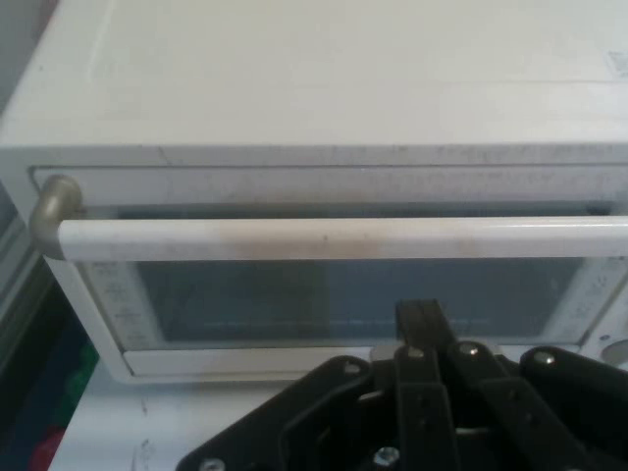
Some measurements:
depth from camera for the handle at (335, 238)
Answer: 31.8 centimeters
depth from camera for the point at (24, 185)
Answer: 35.0 centimeters
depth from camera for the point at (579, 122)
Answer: 34.8 centimeters
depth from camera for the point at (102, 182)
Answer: 35.0 centimeters
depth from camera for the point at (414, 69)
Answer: 37.9 centimeters
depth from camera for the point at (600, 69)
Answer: 38.0 centimeters
